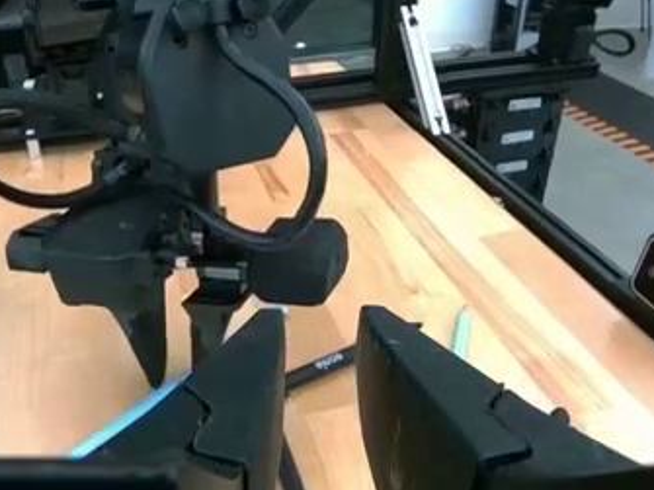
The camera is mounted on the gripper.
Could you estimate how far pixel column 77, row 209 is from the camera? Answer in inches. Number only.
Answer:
12.2
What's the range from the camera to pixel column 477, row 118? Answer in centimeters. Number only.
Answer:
80.5
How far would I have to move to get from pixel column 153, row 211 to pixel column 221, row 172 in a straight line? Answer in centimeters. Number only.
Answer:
31.7
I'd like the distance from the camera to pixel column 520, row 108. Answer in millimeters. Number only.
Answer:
816
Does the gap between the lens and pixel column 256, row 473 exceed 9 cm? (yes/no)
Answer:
no
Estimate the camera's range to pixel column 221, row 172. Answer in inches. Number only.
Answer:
24.0
